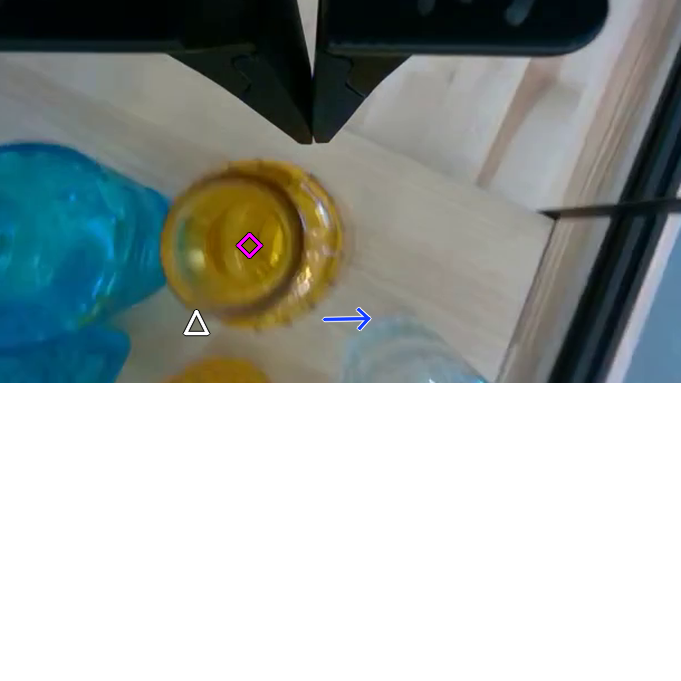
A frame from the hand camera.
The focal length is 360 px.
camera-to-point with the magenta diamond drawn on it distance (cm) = 15.7
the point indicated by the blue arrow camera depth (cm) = 19.1
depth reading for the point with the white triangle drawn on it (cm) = 19.0
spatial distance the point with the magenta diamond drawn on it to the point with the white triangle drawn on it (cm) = 6.7
